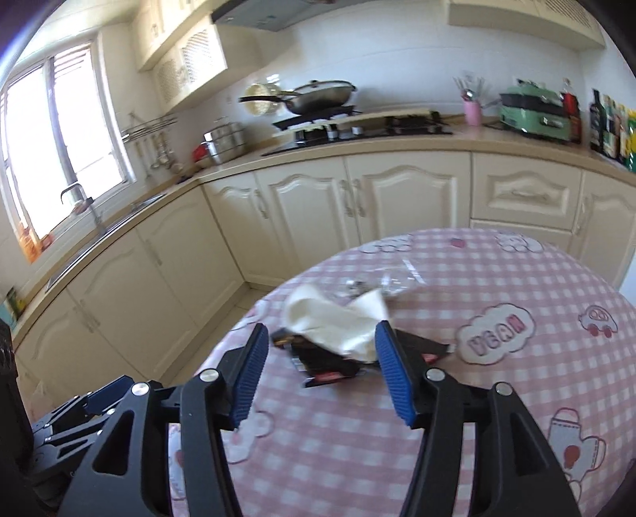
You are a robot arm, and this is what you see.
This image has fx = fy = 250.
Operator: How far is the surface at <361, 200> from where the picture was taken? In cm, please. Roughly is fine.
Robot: Estimated at 82cm.
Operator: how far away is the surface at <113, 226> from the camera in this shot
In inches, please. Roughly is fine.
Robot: 38in.
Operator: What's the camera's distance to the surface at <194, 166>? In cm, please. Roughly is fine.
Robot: Depth: 158cm.
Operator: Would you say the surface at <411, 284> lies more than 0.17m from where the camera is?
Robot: Yes.
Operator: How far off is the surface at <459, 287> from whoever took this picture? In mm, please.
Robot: It's 242mm away.
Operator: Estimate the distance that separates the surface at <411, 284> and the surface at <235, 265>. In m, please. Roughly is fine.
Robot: Best guess: 1.32m.
